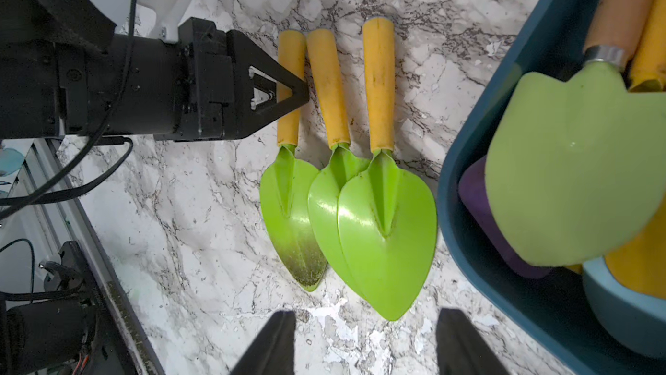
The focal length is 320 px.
Q1. What's the spacing between the jaw tips and the yellow handle at [321, 43] (mm)? Digits only.
A1. 221

Q2. The shovel at [389, 225] sits on which side of the fingers, left or right?
A2. right

Q3. What advance is still needed to bring the fingertips level with the shovel at [389, 225] (mm)? Digits only.
A3. 112

